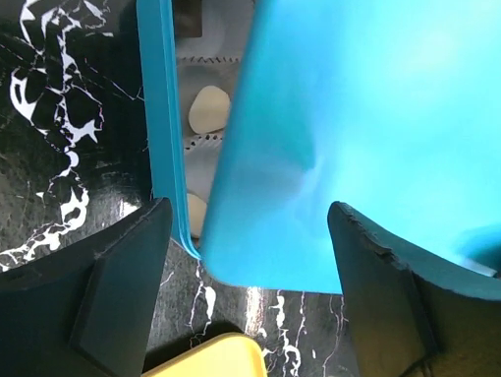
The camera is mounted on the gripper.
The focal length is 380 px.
Operator: Does the box near (157,67) lie left or right of the jaws?
Robot: left
Operator: How far forward along the approach axis does the box near (157,67) sit relative to the gripper's fingertips in m? Number only.
Robot: 0.099
